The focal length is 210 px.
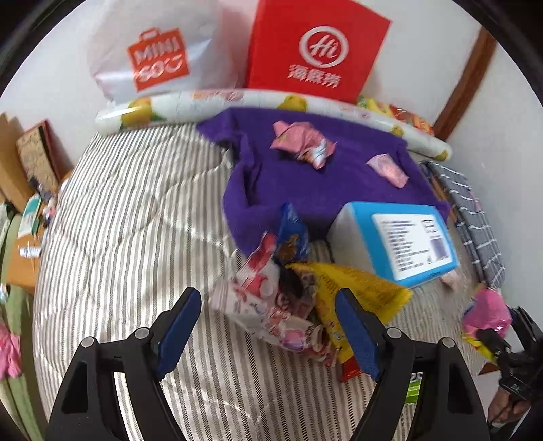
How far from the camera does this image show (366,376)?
5.95 inches

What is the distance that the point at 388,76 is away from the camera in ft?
1.236

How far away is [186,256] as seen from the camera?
0.183 metres

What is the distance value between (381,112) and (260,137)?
350mm

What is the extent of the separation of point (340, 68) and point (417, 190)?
26.2 cm

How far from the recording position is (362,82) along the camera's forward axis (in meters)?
0.299

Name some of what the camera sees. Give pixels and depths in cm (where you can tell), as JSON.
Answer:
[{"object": "white-and-red packet", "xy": [261, 299], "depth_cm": 15.0}, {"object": "purple towel", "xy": [339, 190], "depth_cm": 26.0}, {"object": "pink bag", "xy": [489, 310]}, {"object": "blue packet", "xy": [294, 234], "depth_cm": 16.2}, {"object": "yellow packet", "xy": [360, 285], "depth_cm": 12.9}]

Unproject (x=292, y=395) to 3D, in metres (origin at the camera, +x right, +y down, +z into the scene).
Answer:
(0.021, 0.134, 0.136)

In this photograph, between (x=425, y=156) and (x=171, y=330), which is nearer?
(x=171, y=330)

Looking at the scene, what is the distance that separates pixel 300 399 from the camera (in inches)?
5.31

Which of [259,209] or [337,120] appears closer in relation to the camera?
[259,209]

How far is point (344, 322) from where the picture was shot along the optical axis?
0.094m

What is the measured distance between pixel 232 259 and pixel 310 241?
0.270 feet

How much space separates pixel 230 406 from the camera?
124 mm

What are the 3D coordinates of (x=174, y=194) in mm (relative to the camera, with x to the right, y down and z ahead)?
(-106, -46, 217)

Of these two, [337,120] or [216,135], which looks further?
[337,120]

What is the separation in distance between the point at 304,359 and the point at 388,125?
443 millimetres

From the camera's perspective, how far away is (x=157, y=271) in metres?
0.170
